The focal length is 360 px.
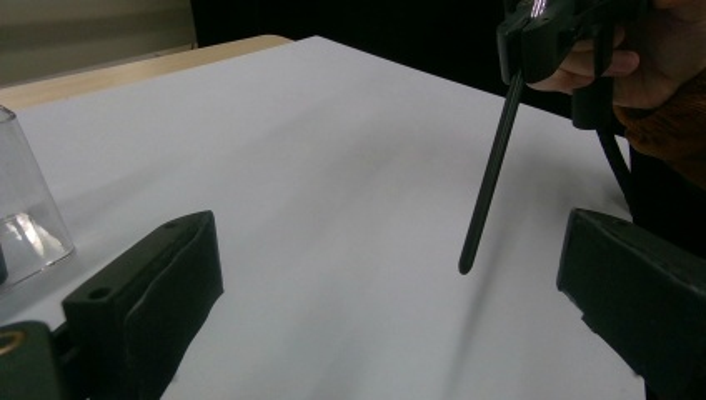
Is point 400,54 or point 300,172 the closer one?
point 300,172

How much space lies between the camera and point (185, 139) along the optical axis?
31.8 cm

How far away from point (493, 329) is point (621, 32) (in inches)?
6.80

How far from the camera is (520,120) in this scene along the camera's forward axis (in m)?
0.47

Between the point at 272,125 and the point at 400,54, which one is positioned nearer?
the point at 272,125

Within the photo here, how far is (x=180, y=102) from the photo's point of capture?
1.207ft

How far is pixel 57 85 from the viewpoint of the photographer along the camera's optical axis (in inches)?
15.62

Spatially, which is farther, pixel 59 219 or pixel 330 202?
pixel 330 202

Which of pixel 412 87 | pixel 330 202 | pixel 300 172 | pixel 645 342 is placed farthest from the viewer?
pixel 412 87

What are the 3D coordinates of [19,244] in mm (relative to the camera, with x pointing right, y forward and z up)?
(-166, 178, -22)

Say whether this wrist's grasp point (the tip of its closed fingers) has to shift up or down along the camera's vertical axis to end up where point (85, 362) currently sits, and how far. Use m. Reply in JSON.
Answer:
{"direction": "down", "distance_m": 0.017}

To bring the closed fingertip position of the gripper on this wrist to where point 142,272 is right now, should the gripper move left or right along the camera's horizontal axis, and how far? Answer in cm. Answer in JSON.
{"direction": "left", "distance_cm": 4.6}

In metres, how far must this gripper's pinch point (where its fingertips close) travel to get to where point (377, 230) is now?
0.15

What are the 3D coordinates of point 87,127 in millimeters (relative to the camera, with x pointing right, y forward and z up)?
(-228, 307, 62)

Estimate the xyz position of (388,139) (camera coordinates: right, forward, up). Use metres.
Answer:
(0.036, 0.373, 0.063)

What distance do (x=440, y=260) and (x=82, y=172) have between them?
0.27m

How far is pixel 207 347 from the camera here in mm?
177

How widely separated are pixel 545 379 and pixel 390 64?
1.596 ft

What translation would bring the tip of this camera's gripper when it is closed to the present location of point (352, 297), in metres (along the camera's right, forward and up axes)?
(-0.010, 0.100, -0.050)

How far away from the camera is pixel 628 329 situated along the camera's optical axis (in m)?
0.07

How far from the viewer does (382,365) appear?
184 mm

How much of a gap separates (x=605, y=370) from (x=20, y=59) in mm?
1652

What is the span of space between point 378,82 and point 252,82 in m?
0.17

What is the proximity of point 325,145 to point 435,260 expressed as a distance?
157mm

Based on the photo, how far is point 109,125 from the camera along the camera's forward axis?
1.030 ft

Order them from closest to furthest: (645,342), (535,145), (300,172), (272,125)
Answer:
(645,342)
(300,172)
(272,125)
(535,145)

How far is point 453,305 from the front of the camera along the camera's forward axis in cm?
22.1
